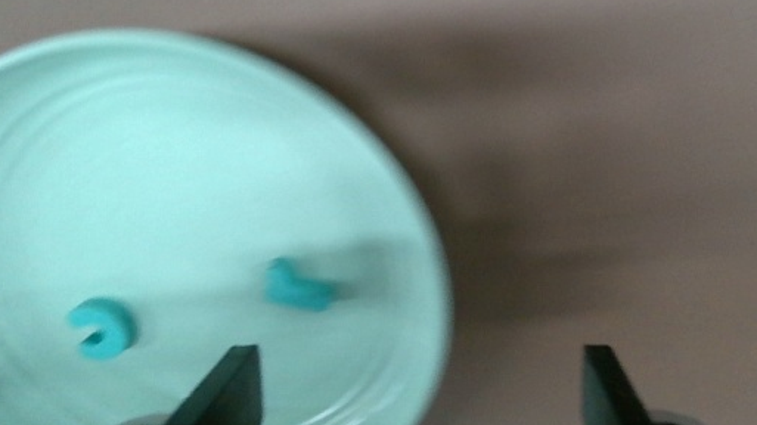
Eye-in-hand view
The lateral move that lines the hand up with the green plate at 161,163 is 9.7 centimeters to the left.
